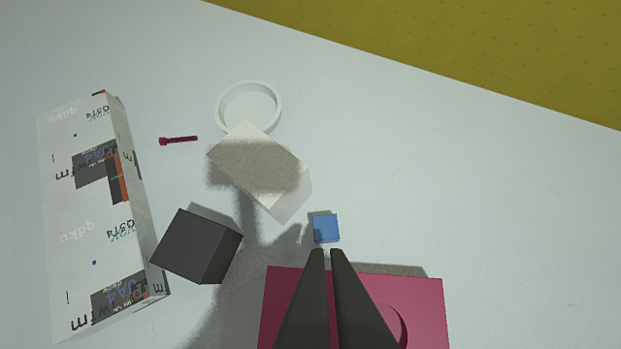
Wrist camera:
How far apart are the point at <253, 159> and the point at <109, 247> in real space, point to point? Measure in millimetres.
124 millimeters
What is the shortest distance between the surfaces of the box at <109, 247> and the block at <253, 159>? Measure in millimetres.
73 millimeters
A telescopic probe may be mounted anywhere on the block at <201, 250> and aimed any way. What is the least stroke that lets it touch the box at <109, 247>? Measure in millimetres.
11 millimeters
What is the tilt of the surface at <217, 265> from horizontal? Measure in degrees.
90 degrees
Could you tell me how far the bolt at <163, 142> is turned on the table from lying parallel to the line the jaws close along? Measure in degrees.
5 degrees
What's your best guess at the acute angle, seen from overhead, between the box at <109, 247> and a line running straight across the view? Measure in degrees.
64 degrees
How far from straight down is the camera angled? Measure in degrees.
22 degrees
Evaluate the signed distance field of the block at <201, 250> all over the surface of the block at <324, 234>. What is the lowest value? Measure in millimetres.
56 millimeters
